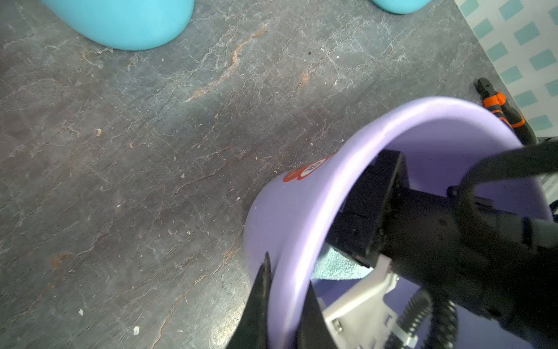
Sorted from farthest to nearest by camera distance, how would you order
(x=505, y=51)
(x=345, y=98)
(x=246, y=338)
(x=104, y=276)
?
(x=505, y=51) > (x=345, y=98) > (x=104, y=276) > (x=246, y=338)

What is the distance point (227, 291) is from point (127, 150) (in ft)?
0.690

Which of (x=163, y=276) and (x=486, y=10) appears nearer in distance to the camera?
(x=163, y=276)

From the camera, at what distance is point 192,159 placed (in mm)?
262

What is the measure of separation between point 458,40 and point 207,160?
57.3 cm

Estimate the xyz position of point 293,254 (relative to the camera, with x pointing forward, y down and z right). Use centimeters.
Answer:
(6.6, 2.7, 0.5)

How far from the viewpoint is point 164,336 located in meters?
0.223

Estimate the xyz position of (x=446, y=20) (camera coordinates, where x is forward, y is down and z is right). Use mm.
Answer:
(426, -307, 364)

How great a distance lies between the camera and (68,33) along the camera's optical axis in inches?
10.00

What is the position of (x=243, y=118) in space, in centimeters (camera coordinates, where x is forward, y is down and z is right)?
(28.6, -7.1, -5.4)

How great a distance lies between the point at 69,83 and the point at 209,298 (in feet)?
1.010

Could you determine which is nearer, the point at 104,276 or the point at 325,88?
the point at 104,276

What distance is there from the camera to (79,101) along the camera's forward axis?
244 millimetres

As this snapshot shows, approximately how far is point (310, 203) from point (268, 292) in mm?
34

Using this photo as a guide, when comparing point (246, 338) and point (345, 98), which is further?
point (345, 98)

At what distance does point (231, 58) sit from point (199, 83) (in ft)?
0.204

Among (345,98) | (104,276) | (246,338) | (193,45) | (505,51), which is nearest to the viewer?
(246,338)

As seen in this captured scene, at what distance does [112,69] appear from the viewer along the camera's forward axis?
0.259 metres

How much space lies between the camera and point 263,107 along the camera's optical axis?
0.969 feet

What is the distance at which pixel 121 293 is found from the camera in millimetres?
222

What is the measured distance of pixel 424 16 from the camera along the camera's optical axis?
41.2cm

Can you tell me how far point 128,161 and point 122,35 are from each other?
5.57 inches

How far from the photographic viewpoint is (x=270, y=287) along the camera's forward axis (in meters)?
0.071
